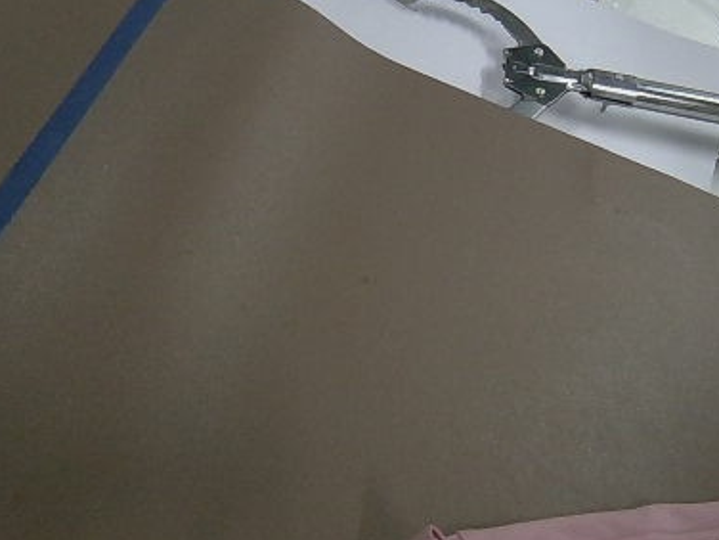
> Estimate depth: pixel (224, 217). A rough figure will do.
329 millimeters
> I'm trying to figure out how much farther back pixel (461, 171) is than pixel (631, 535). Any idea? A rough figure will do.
74 millimeters
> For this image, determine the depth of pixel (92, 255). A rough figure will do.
308 millimeters
